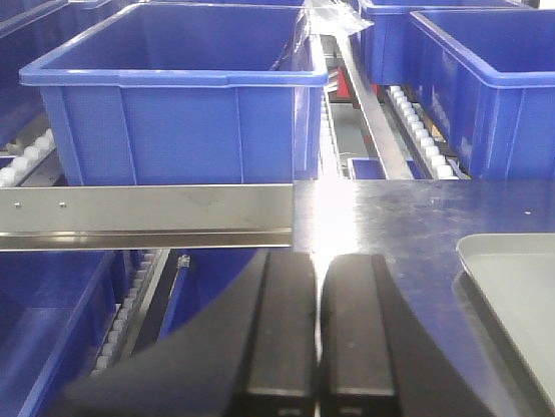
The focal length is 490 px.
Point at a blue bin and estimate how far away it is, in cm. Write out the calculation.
Position in the image: (170, 93)
Edges: (43, 95), (322, 91)
Size in pixels = √((322 - 43)² + (95 - 91)²) = 279 px
Physical size ≈ 32.0 cm
Distance from the camera = focal length · physical size / size in pixels = 490 · 32.0 / 279 = 56.2 cm
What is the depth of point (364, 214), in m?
0.533
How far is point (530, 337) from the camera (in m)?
0.339
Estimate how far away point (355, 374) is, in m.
0.076
